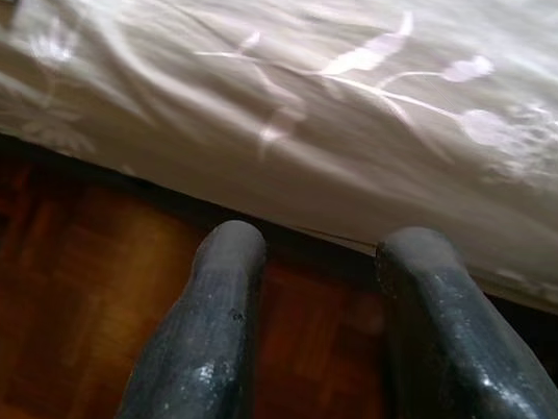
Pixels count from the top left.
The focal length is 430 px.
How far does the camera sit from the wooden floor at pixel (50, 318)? 87 centimetres
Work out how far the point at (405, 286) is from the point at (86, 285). 91 centimetres
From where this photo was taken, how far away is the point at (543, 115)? 25 centimetres
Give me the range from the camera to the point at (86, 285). 87 centimetres
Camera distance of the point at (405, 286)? 8 centimetres
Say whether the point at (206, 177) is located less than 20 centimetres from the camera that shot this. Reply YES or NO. NO
